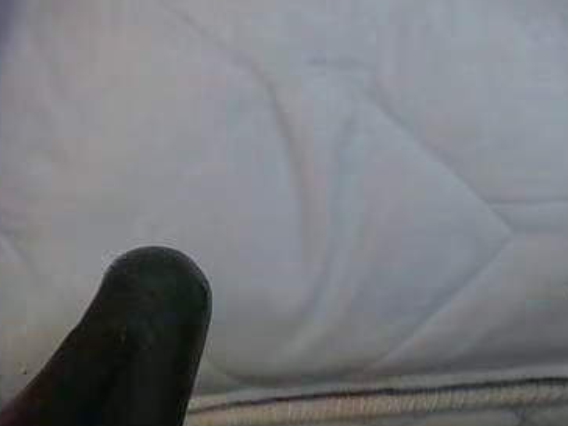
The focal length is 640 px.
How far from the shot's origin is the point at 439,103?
253mm

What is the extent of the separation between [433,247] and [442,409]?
0.093 metres

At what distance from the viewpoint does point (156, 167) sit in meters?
0.242

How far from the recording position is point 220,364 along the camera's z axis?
246mm

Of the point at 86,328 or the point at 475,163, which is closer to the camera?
the point at 86,328

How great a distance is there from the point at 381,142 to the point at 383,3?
0.215ft

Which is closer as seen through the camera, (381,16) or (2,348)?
(2,348)

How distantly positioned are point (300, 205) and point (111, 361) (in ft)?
0.570

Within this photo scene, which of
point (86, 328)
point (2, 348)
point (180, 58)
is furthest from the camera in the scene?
point (180, 58)

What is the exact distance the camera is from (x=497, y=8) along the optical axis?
271 millimetres

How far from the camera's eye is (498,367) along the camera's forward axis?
0.268 metres

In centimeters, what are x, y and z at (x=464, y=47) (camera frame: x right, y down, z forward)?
(7.5, -6.8, 26.2)

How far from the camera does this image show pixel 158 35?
26.4cm

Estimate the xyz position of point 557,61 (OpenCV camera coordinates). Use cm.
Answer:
(11.4, -6.3, 26.0)

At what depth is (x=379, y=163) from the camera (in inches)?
9.68

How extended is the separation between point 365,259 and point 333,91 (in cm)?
6.8

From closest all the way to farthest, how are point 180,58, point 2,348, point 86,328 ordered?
point 86,328, point 2,348, point 180,58

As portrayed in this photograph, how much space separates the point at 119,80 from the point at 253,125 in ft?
0.181

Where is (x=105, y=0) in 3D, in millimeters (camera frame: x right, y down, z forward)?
(-73, -87, 272)

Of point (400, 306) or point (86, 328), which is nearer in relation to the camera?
point (86, 328)

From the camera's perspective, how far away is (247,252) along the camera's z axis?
0.237m

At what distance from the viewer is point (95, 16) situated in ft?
0.881

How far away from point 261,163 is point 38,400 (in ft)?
0.602
